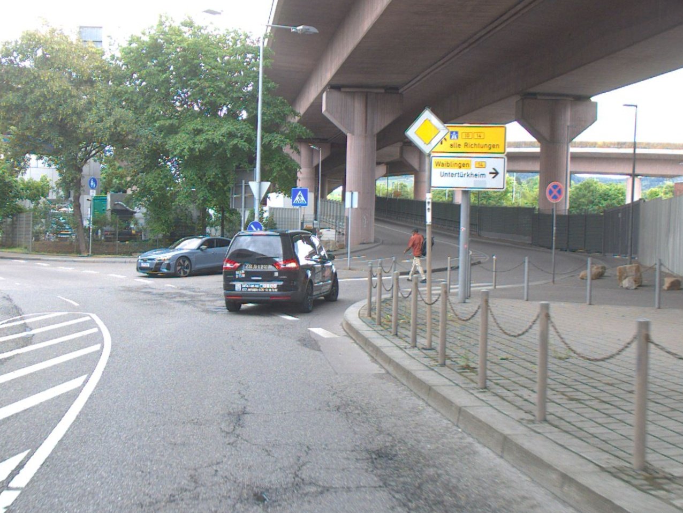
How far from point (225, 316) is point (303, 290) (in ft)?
5.61

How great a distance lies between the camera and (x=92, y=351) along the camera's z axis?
483 inches

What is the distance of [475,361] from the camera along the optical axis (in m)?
9.68

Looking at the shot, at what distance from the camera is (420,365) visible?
390 inches

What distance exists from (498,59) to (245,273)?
4789cm

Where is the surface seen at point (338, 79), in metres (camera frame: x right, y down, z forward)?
(-0.21, -10.83, 55.61)

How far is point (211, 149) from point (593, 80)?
25.0m

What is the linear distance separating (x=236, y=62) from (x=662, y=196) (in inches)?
860

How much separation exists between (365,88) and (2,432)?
5404 cm

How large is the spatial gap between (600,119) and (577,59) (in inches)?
399

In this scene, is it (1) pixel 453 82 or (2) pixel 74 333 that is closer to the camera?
(2) pixel 74 333

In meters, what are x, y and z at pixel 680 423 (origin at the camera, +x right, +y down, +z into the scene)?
(2.56, 1.21, 6.78)

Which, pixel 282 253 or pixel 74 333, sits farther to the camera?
pixel 282 253

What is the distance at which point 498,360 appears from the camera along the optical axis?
1018 cm

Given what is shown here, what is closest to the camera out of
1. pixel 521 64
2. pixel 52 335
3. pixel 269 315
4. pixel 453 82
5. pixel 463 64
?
pixel 52 335

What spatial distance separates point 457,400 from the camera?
25.8 feet

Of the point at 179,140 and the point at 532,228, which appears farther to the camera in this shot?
the point at 532,228

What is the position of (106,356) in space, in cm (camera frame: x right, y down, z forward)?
(-325, 131, 1181)

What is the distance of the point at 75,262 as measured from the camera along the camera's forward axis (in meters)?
40.6

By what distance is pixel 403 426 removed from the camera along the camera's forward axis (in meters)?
7.48

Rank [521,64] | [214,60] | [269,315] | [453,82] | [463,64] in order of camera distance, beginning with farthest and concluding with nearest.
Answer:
[453,82] > [463,64] > [521,64] > [214,60] > [269,315]

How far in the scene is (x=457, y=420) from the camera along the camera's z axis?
25.0ft

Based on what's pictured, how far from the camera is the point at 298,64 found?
210 ft
